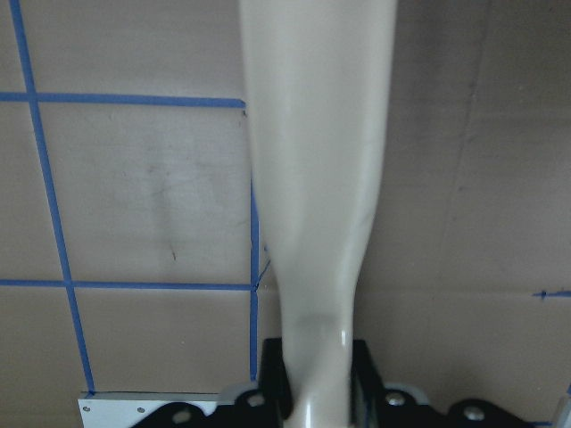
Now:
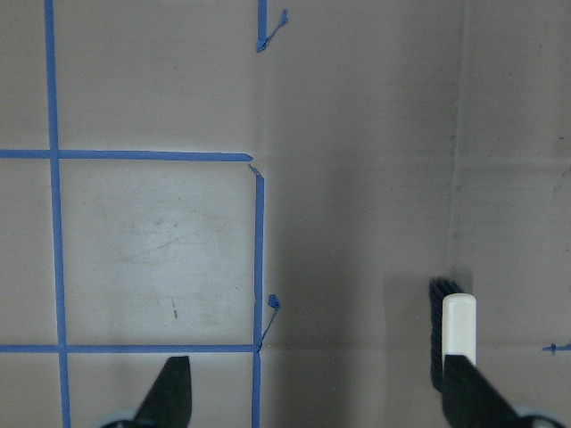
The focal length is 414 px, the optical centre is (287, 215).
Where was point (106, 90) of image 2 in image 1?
[79, 22]
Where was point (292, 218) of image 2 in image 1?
hidden
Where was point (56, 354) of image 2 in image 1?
[64, 288]
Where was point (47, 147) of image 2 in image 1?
[24, 90]
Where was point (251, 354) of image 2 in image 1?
[248, 292]
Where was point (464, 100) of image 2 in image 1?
[492, 38]
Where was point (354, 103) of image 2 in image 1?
hidden
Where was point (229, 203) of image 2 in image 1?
[223, 151]
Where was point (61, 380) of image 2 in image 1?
[72, 310]
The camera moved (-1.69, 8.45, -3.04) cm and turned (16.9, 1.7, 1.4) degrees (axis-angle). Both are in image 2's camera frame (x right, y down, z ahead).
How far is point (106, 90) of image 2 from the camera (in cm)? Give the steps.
In image 1: (79, 22)
Lens distortion: small
With the camera's turn undone = (79, 22) rotated by (-16.9, -1.7, -1.4) degrees = (79, 159)
Shift in y = 159 - 90 = 69 px
Pixels from centre = 159 - 215 = -56 px
Depth = (focal length * move down - pixels from centre * move ahead) / shift = (414 * 8.45 - (-56) * (-3.04)) / 69 = (3498.3 - 170.24) / 69 = 3328.06 / 69 = 48.2 cm
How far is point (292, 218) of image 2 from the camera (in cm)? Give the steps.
In image 1: hidden, so can't triangulate
Depth ~ 51.0 cm
